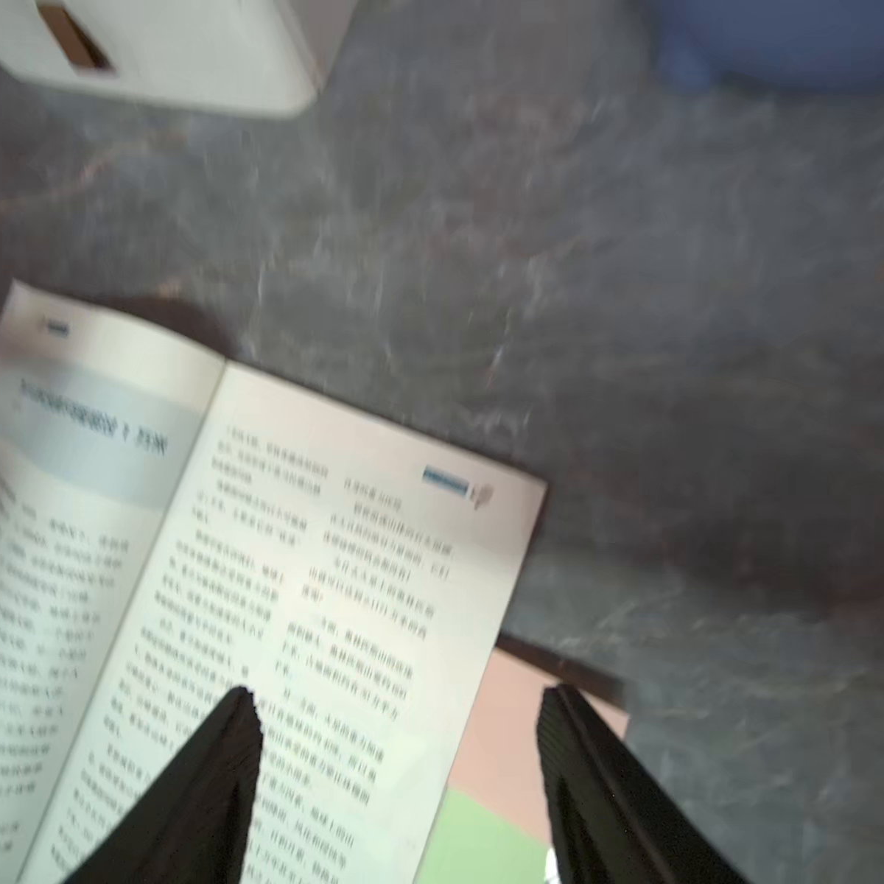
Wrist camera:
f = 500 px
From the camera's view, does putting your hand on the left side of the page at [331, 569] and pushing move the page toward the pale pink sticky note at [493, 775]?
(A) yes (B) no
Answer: A
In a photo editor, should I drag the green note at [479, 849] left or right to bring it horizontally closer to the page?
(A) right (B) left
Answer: B
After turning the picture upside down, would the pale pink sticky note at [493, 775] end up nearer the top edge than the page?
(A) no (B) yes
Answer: B
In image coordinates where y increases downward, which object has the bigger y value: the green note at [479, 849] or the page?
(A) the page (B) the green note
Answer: B
